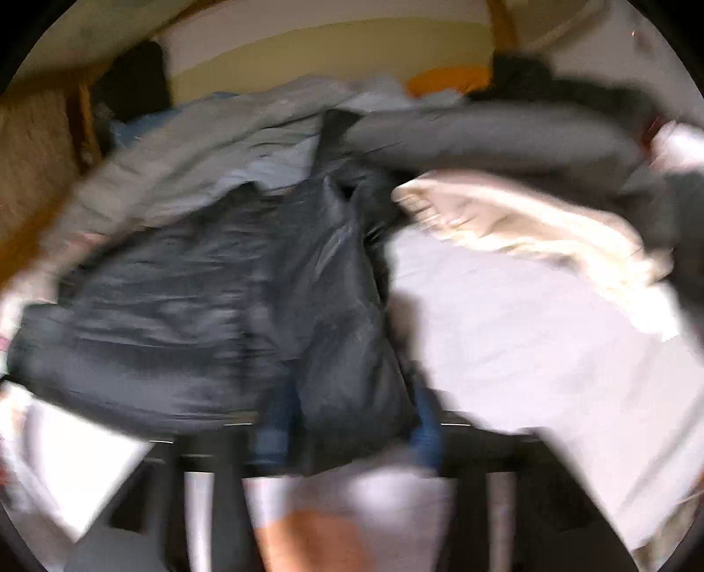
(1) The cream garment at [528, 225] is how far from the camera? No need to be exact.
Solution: That's 8 in.
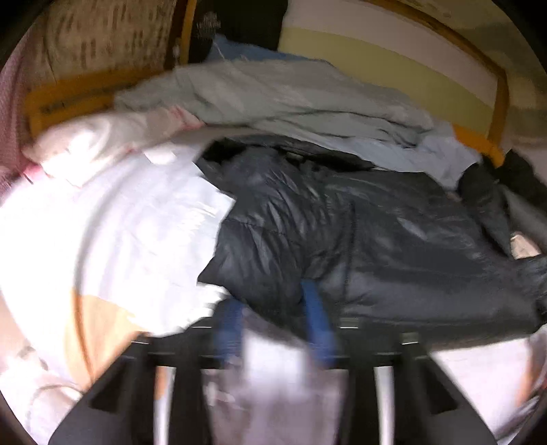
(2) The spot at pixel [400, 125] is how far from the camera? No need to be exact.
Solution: That's 25 in.
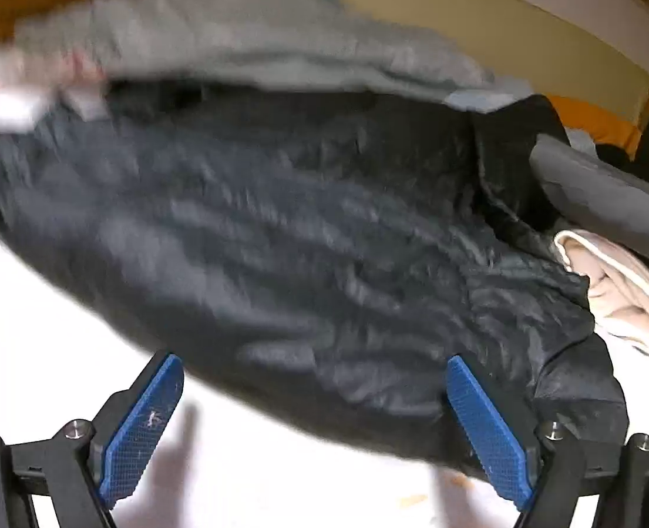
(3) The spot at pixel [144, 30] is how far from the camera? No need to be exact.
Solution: That's 26 in.
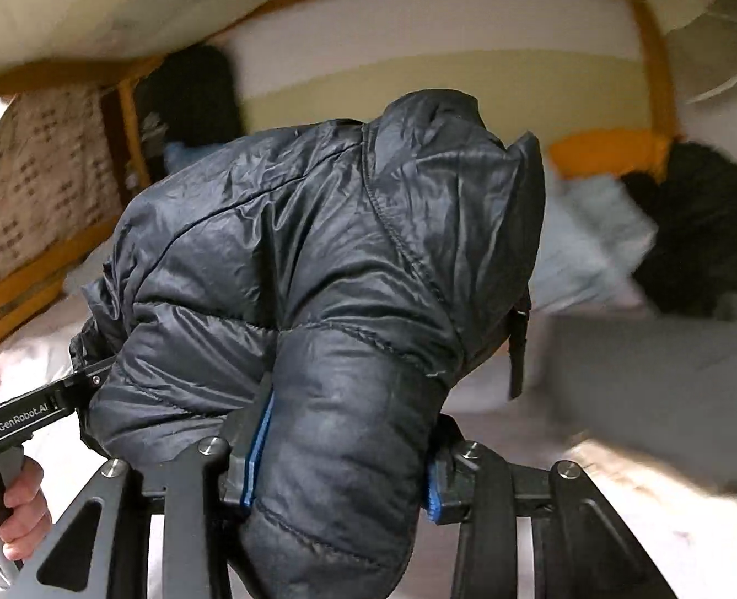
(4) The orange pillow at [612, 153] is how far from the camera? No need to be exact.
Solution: That's 27 in.
